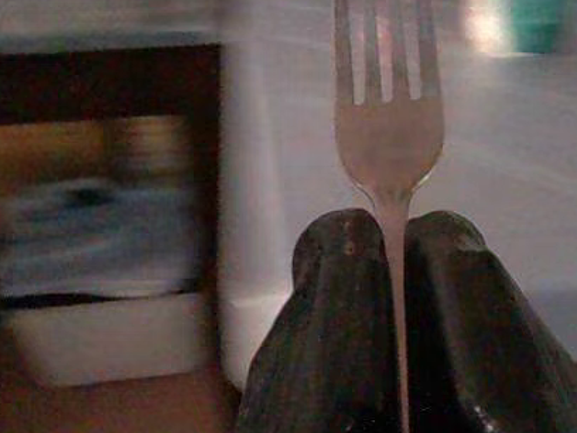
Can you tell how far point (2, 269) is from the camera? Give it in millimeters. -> 959 mm.
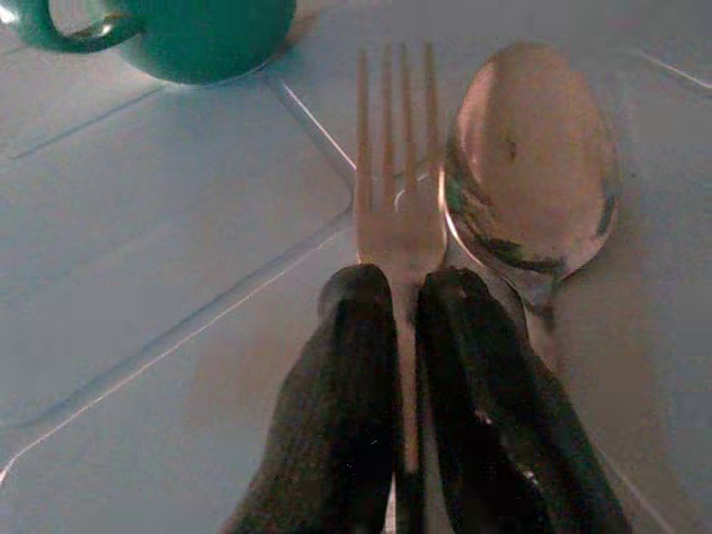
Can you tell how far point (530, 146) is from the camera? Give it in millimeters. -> 106 mm.
